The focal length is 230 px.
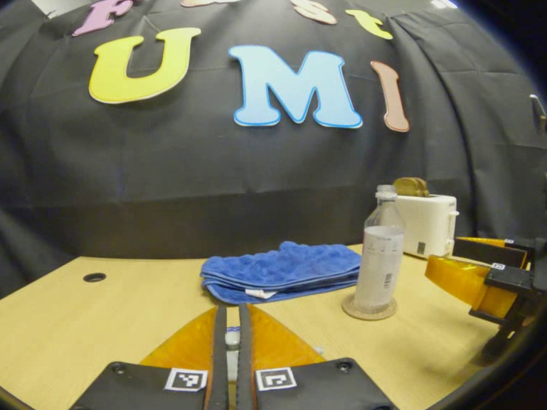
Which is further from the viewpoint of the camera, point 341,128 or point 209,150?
point 341,128

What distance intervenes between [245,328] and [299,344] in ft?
0.096

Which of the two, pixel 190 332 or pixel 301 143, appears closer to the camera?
pixel 190 332

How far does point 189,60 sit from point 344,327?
782mm

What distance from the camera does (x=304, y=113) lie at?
1.942ft

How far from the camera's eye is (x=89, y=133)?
1.393ft

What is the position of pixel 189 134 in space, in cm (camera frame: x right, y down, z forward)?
(-20.4, -20.3, 51.5)

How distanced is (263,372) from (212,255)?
54.4cm

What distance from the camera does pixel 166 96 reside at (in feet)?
1.596

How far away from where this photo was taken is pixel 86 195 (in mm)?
442

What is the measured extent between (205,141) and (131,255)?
406 millimetres

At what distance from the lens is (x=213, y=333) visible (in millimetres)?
93

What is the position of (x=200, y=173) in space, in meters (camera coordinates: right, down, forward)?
(-0.178, -0.088, 0.530)

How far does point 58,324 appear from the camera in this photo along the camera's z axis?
177 millimetres

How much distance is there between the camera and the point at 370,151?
0.658 metres

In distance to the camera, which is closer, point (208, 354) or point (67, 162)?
point (208, 354)

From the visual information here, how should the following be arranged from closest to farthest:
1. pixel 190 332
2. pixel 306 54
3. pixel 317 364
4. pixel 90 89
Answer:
pixel 317 364 → pixel 190 332 → pixel 90 89 → pixel 306 54

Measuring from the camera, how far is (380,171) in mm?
677

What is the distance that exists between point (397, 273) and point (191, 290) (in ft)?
1.190

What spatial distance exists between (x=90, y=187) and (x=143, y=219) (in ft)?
0.583

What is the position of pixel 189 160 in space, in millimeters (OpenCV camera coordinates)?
(-203, -125, 520)

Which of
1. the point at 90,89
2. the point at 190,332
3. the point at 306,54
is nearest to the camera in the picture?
the point at 190,332

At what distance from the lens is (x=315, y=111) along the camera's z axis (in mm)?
600
